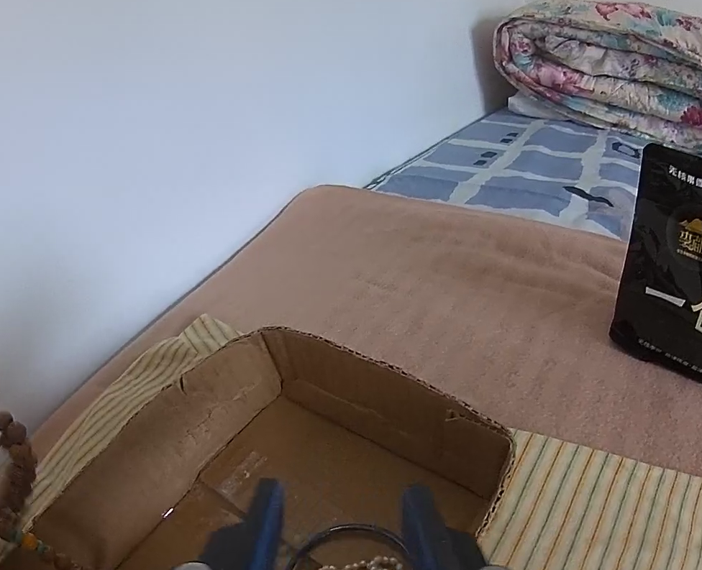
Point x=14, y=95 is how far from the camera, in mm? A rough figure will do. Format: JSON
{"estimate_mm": 259}

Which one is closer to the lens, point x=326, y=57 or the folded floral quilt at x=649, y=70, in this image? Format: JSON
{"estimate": "point x=326, y=57"}

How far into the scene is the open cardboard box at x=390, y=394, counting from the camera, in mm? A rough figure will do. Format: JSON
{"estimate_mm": 216}

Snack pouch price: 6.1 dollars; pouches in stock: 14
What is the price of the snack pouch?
The snack pouch costs 6.1 dollars.

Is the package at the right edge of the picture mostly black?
Yes, it's mostly black.

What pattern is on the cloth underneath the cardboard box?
The cloth has a pattern of coloured stripes on a cream background.

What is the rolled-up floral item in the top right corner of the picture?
Quilt

